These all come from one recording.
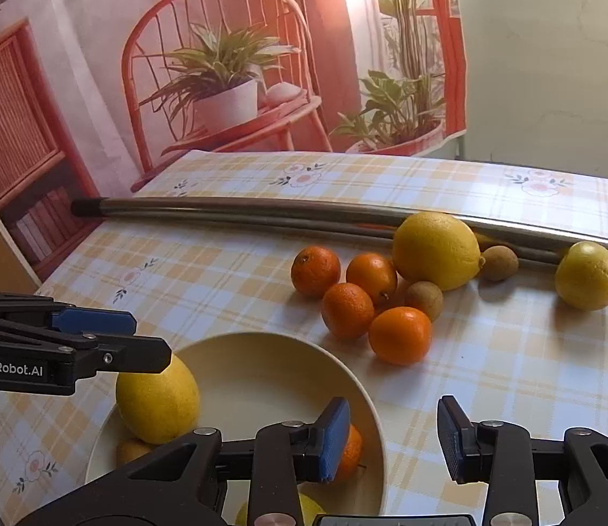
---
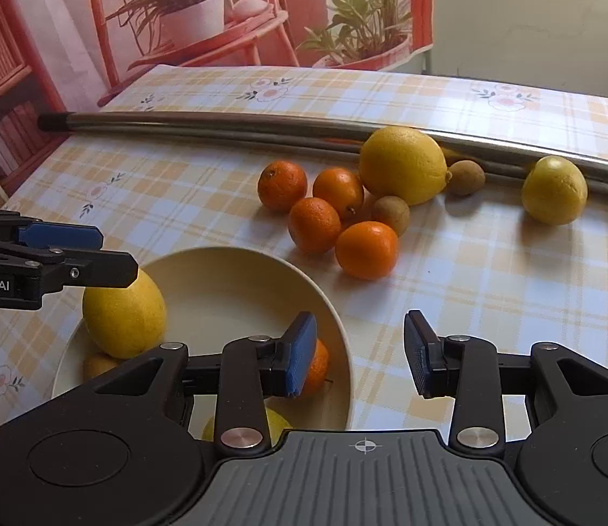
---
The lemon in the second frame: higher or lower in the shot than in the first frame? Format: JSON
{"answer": "higher"}

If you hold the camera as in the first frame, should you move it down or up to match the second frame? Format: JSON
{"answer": "down"}

